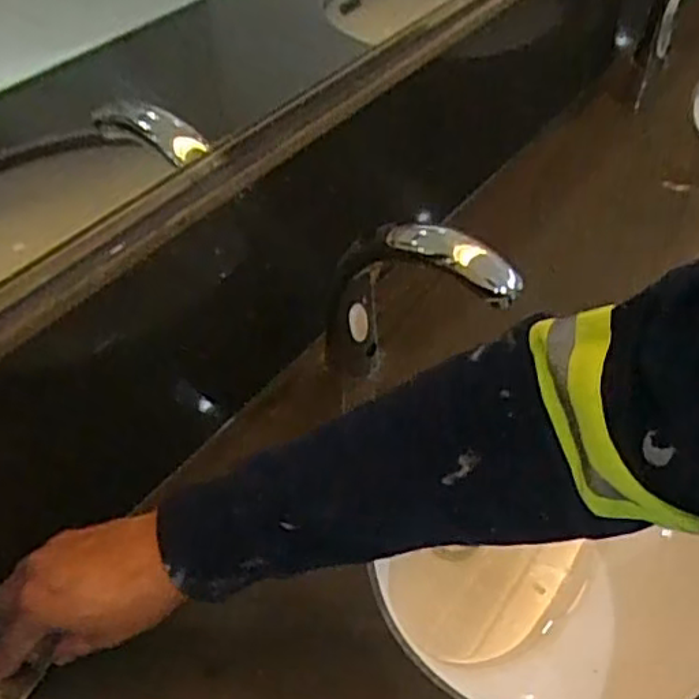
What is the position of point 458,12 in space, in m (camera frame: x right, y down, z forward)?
(0.108, -0.312, 0.781)

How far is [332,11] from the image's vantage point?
149.6cm

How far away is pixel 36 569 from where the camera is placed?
460 mm

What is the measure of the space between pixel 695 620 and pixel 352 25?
4.207ft

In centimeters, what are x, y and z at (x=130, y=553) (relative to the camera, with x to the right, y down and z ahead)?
(-12.9, 12.3, 44.9)

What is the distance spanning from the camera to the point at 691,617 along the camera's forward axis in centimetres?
63.9

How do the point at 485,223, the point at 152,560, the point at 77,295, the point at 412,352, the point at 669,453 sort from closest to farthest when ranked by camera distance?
the point at 669,453 → the point at 152,560 → the point at 77,295 → the point at 412,352 → the point at 485,223

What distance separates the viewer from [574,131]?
1.153 metres

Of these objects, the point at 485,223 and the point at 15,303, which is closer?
the point at 15,303

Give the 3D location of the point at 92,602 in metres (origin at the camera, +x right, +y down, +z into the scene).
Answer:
(-0.150, 0.150, 0.439)

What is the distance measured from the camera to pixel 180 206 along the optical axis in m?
0.541

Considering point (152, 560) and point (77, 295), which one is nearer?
point (152, 560)

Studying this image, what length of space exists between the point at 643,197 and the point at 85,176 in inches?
34.61

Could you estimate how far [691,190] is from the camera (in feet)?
4.259

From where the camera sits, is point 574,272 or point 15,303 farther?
point 574,272

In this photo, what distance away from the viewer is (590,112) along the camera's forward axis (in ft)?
3.775

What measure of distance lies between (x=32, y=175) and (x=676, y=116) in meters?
0.973

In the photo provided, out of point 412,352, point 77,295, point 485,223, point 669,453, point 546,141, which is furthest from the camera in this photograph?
point 485,223

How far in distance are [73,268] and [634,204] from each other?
1.077 m

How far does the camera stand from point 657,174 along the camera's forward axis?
1.289 meters

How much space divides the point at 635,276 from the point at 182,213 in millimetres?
1108

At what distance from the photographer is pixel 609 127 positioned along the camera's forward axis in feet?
3.934

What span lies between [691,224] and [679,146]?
5.46 inches
